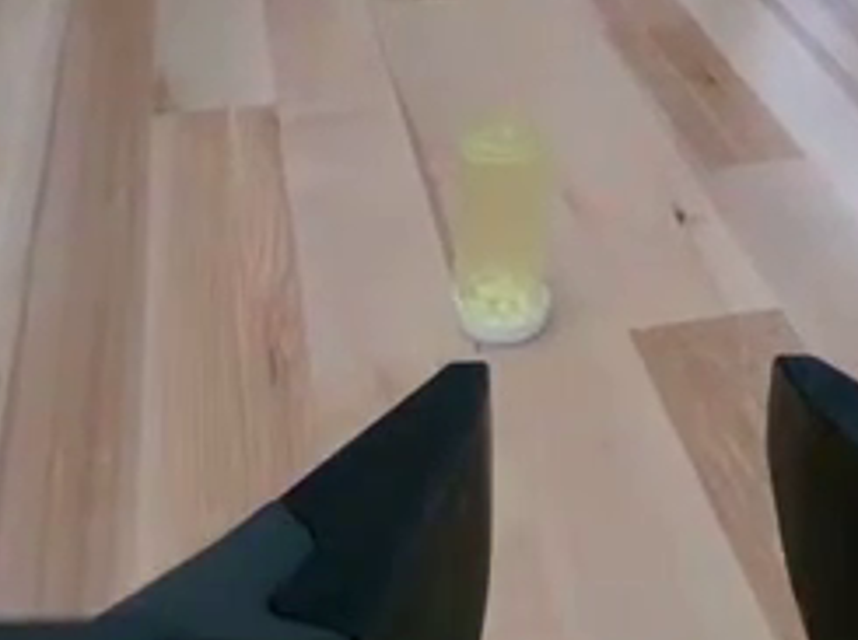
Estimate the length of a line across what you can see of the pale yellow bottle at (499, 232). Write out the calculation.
True size ≈ 2.5 cm
Opposite edges: (453, 232), (548, 232)
Apparent size = 548 - 453 = 95 px
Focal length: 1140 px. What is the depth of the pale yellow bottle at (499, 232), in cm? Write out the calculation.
Distance from the camera = focal length * true size / apparent size = 1140 * 2.5 / 95 = 30.0 cm
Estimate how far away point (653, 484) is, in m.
0.273
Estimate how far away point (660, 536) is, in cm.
26.0
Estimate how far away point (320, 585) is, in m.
0.064
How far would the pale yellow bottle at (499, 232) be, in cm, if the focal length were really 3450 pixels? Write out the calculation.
Distance from the camera = focal length * true size / apparent size = 3450 * 2.5 / 95 = 90.8 cm
